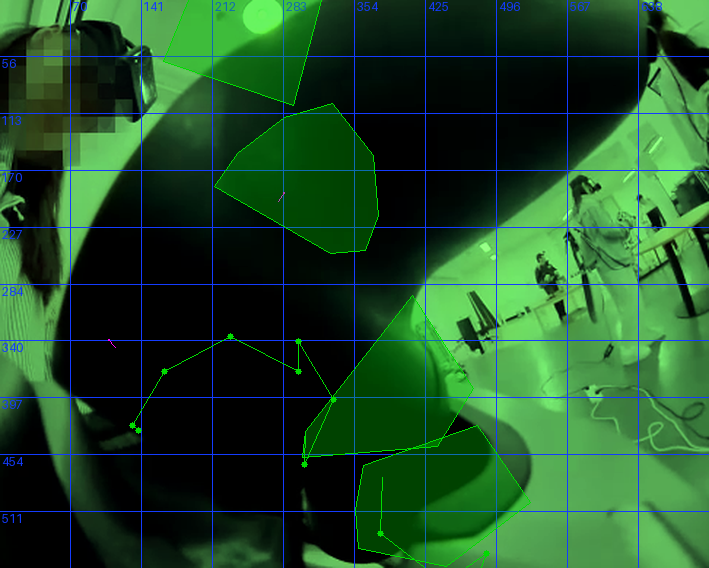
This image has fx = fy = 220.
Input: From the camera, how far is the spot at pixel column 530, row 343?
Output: Approx. 3.17 m.
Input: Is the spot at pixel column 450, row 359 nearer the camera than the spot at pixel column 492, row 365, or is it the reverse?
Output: The spot at pixel column 492, row 365.
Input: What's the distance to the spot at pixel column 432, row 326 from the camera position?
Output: Approx. 4.28 m.
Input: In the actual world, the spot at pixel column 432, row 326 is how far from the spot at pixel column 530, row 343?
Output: Approx. 1.87 m.
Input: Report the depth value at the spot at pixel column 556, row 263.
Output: Approx. 5.13 m.
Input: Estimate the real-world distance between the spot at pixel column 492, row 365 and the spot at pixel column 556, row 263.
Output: Approx. 4.75 m.
